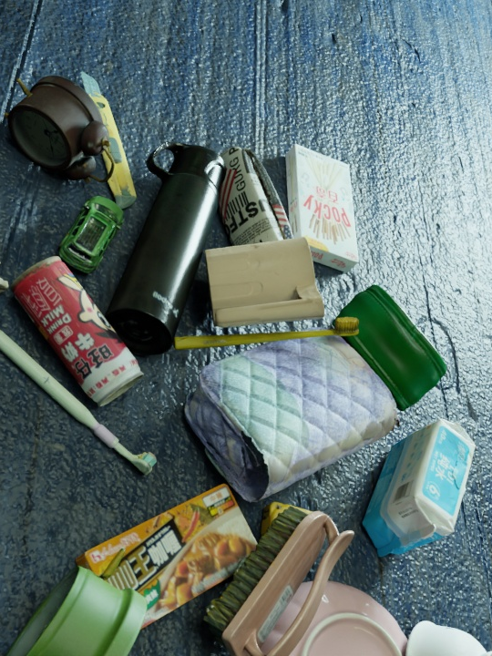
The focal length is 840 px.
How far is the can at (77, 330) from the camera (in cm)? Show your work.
Edge pixels: (29, 267), (123, 393)
True span across the view ≈ 14.1 cm
Span in pixels = √((123 - 29)² + (393 - 267)²) = 157 px
Distance = focal length · true span / span in pixels = 840 · 14.1 / 157 = 75.4 cm
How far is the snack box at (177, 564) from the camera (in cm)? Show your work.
Edge pixels: (77, 565), (230, 488)
True span across the view ≈ 14.6 cm
Span in pixels = √((230 - 77)² + (565 - 488)²) = 171 px
Distance = focal length · true span / span in pixels = 840 · 14.6 / 171 = 71.7 cm
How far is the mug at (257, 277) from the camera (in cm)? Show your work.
Edge pixels: (209, 289), (315, 276)
True span across the view ≈ 10.6 cm
Span in pixels = √((315 - 209)² + (289 - 276)²) = 107 px
Distance = focal length · true span / span in pixels = 840 · 10.6 / 107 = 83.2 cm
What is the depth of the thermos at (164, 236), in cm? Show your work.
Edge pixels: (193, 145), (136, 355)
True span across the view ≈ 21.9 cm
Span in pixels = √((193 - 136)² + (355 - 145)²) = 218 px
Distance = focal length · true span / span in pixels = 840 · 21.9 / 218 = 84.4 cm
